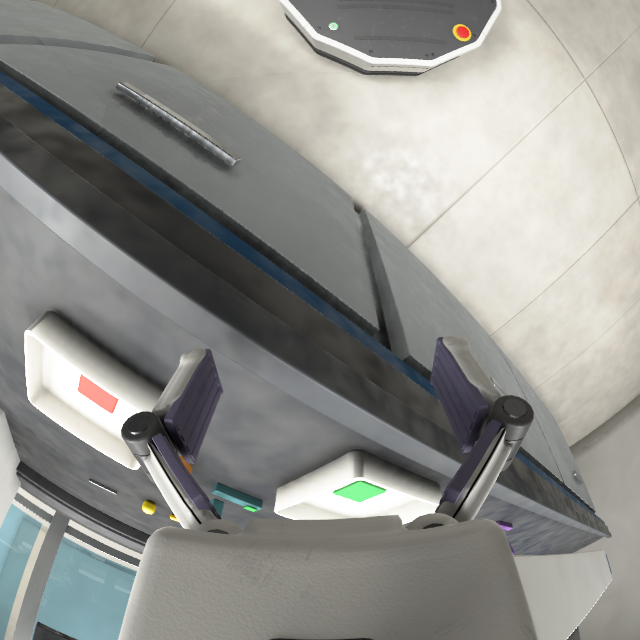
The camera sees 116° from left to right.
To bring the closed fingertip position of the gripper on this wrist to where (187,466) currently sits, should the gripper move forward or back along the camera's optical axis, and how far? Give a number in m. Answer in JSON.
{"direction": "forward", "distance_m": 0.137}

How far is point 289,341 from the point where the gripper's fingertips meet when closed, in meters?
0.04

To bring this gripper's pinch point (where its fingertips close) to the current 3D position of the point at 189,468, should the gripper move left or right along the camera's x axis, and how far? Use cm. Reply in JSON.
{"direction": "left", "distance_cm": 13.4}

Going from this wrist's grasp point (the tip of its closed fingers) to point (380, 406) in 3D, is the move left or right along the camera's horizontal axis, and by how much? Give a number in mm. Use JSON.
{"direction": "right", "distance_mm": 36}

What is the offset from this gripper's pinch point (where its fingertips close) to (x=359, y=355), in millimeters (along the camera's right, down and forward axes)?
(27, 6, 92)

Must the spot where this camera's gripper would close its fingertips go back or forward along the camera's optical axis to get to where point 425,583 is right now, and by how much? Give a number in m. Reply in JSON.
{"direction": "back", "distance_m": 0.098}

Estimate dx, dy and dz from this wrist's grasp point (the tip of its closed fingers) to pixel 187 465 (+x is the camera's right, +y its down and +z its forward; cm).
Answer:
(-13.4, 12.5, 13.7)

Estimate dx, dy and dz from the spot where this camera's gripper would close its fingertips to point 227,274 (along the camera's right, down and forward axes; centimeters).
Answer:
(-5.6, -4.7, 4.4)

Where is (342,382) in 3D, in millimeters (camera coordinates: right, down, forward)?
(13, 36, 180)

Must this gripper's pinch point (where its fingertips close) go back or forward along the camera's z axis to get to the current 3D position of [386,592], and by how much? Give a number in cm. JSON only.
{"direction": "back", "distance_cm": 9.9}

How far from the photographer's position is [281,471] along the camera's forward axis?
27.3 cm

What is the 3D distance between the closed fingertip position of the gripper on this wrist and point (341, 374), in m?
0.05

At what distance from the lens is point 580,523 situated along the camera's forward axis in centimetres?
43.3

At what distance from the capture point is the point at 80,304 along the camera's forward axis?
0.17 meters

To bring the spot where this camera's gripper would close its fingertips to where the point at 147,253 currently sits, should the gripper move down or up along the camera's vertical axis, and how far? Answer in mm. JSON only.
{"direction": "up", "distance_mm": 52}

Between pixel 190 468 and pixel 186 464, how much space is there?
1.5cm

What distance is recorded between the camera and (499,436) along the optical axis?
78 millimetres

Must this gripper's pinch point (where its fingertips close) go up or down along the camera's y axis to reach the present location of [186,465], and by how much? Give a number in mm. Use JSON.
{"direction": "down", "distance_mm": 123}
